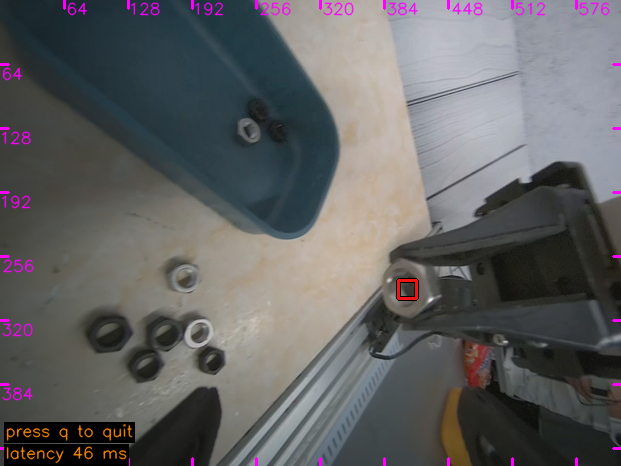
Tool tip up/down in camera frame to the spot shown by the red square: up
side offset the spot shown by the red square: right: 0.034 m
